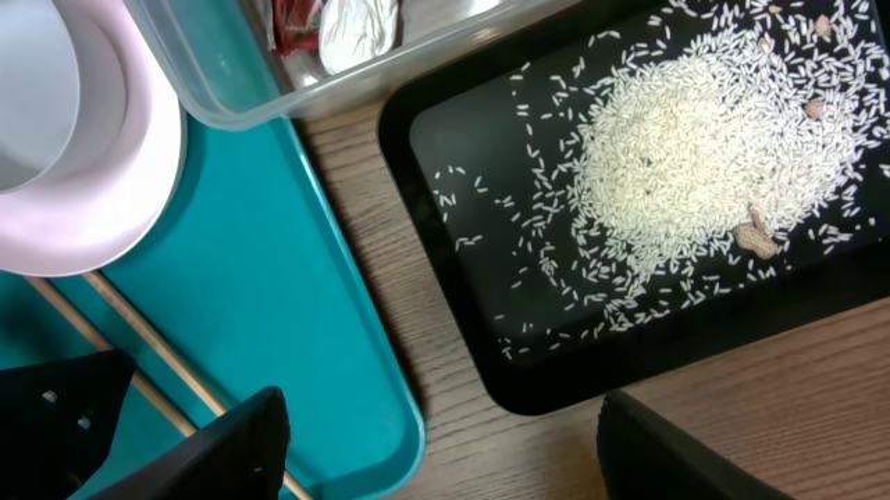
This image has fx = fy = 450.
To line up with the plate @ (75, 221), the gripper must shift left.
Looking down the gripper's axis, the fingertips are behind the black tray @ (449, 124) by 18.7 centimeters.
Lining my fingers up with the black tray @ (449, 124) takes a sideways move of 0.4 centimeters right.
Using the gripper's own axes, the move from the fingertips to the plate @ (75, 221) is 22.5 centimeters left, 2.8 centimeters down and 18.2 centimeters forward.
